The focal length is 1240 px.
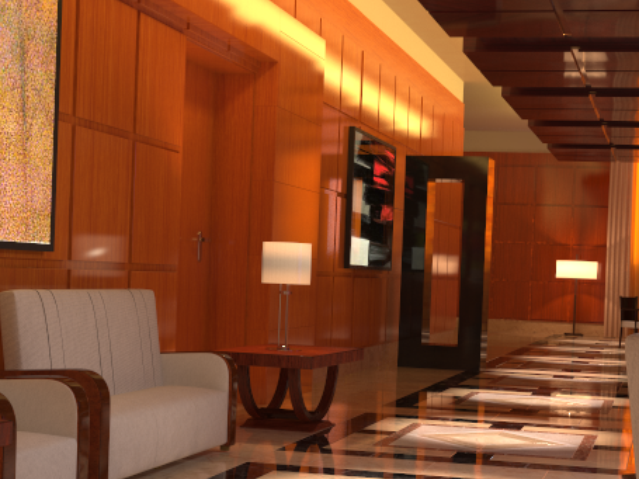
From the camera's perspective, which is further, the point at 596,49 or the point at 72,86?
the point at 596,49

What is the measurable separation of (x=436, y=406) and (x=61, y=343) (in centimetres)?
473

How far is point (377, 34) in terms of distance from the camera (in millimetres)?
13943

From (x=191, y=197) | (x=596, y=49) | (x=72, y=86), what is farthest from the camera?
(x=596, y=49)

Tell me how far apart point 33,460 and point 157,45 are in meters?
3.91

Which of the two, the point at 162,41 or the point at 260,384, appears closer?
the point at 162,41

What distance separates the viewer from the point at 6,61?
6.22m

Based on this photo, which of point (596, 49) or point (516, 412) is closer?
point (516, 412)

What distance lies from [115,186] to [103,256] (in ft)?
1.46

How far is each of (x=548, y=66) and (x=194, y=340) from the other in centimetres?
512

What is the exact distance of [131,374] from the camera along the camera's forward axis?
691cm

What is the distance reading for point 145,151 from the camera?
7953 mm

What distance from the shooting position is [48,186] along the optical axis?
6.65 meters

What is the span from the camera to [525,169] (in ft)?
84.7

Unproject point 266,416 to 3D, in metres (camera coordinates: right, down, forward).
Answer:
(-0.37, 1.23, 8.64)

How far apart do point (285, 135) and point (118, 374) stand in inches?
154

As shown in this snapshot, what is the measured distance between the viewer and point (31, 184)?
255 inches

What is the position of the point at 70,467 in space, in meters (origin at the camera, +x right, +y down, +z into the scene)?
(-1.01, 0.93, 5.10)

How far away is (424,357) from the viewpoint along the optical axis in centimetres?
1452

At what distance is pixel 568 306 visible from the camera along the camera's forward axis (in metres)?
25.5

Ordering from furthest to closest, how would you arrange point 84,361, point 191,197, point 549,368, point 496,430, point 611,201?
point 611,201 → point 549,368 → point 191,197 → point 496,430 → point 84,361

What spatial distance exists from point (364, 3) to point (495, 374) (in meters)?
4.35

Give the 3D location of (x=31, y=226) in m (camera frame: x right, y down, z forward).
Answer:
(-1.47, -0.06, 6.49)
